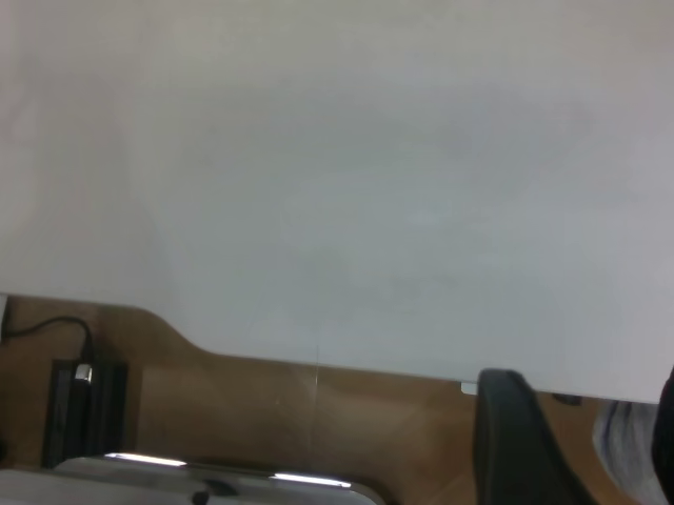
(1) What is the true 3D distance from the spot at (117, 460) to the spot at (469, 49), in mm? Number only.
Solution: 935
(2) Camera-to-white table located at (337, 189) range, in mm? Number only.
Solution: 438
